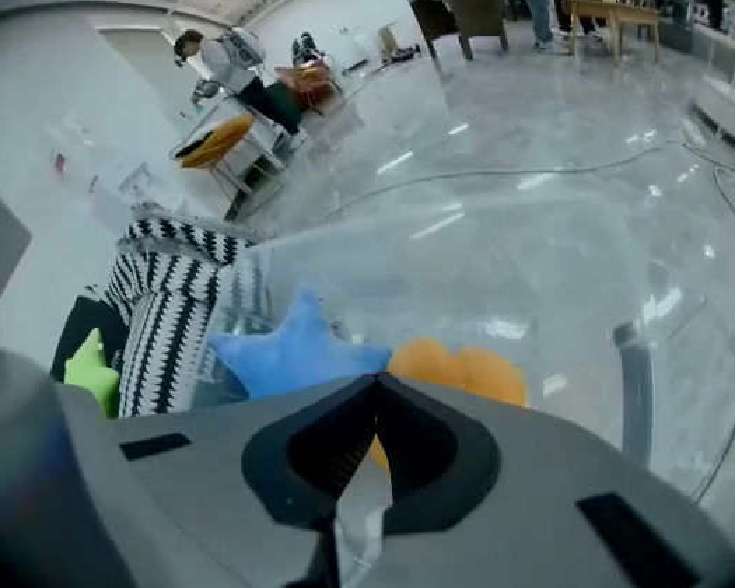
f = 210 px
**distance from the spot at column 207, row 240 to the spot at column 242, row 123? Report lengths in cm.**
about 103.8 centimeters

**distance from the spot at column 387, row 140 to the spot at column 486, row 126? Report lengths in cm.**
about 49.9 centimeters

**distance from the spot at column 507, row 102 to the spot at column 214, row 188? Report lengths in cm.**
about 209.7 centimeters

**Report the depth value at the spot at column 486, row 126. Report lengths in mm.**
about 633 millimeters

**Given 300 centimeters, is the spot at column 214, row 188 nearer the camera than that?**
yes

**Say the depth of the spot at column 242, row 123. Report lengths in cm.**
about 96.1 centimeters

